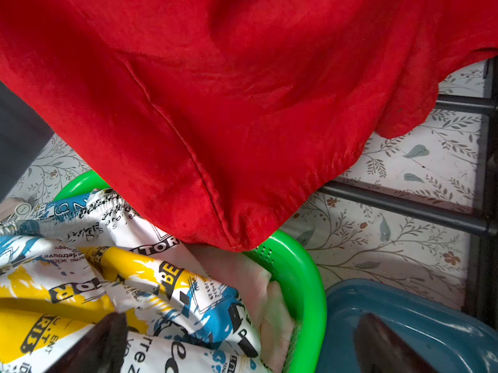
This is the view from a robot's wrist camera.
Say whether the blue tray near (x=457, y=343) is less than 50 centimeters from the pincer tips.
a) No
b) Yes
b) Yes
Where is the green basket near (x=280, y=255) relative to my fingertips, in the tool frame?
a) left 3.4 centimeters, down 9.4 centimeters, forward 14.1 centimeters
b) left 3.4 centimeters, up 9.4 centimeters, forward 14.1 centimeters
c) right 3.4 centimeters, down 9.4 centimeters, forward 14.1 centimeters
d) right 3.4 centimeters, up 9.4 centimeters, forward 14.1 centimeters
c) right 3.4 centimeters, down 9.4 centimeters, forward 14.1 centimeters
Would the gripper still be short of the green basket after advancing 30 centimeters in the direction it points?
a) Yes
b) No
b) No
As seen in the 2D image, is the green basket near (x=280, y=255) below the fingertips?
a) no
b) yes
a) no
